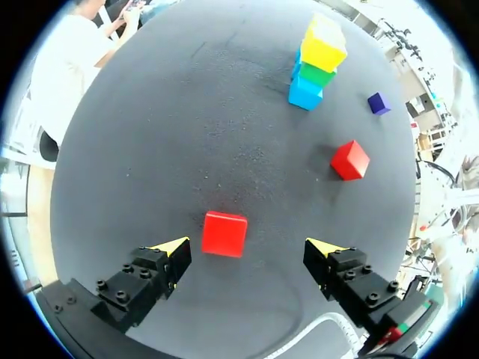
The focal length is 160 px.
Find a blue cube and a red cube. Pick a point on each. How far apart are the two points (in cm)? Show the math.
Blue cube: pixel (304, 93), depth ≈ 13.7 cm
Red cube: pixel (225, 229), depth ≈ 11.0 cm
Offset in the image plane ≈ 14.8 cm
Depth offset = 13.7 − 11.0 = 2.7 cm
Straight-line distance = √(offset in the image plane² + depth offset²) = √(14.8² + 2.7²) = 15.0 cm
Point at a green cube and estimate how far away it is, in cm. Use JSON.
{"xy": [319, 78], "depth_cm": 12.1}
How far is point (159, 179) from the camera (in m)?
0.13
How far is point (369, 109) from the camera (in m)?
0.19
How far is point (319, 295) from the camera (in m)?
0.15
